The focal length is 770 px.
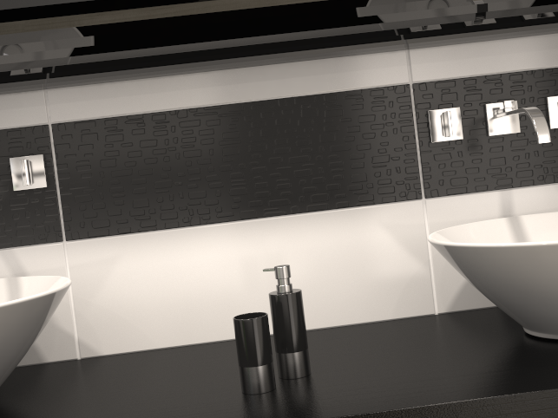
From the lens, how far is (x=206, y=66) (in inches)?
68.7

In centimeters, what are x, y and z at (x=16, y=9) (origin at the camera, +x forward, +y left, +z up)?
(155, 53, 40)

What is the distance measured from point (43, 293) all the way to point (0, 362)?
0.15 m

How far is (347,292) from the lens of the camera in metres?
1.84

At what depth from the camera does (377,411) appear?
3.90ft

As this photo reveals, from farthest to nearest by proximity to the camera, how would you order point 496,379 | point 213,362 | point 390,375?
point 213,362
point 390,375
point 496,379

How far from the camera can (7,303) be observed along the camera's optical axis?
1332 mm

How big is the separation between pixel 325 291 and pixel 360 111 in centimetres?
44

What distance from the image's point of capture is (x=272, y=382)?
137cm

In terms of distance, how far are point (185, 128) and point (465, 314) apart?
79 cm

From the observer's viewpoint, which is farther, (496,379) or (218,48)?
(218,48)

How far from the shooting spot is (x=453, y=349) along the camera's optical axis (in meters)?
1.50

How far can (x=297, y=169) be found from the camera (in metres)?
1.83

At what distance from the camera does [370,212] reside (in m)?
1.84

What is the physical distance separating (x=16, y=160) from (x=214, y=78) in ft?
1.63

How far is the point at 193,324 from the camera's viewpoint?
183cm

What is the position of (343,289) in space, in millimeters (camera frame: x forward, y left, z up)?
(1842, -154, -192)

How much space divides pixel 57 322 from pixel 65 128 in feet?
1.49

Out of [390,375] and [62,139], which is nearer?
[390,375]

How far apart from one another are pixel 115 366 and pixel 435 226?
807 millimetres

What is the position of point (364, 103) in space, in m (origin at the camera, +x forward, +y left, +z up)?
(1.82, -0.20, 0.25)

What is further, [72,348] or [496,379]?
[72,348]

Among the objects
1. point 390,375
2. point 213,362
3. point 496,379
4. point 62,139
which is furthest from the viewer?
point 62,139
